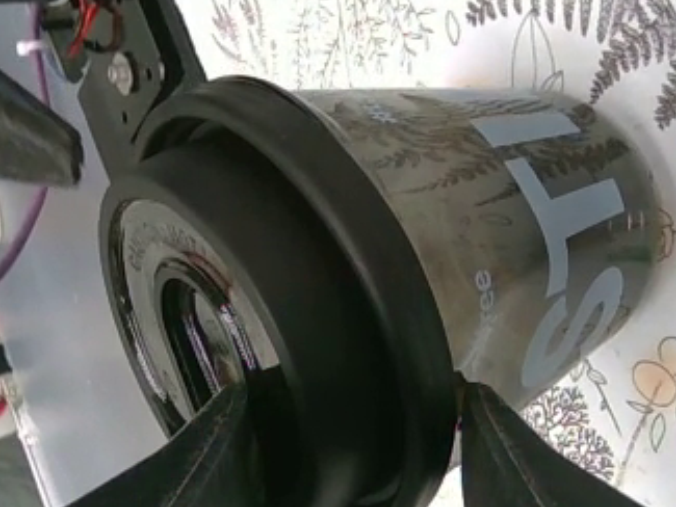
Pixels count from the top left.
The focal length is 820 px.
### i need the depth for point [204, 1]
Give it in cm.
Maybe 33.2 cm.

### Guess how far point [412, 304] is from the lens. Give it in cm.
Depth: 11.8 cm.

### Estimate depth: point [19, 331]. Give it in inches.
27.5 in from the camera.

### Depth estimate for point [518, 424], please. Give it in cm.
Somewhere near 11.6 cm.

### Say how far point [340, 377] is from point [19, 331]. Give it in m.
Straight line: 0.640 m.

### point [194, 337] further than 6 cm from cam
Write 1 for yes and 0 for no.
1

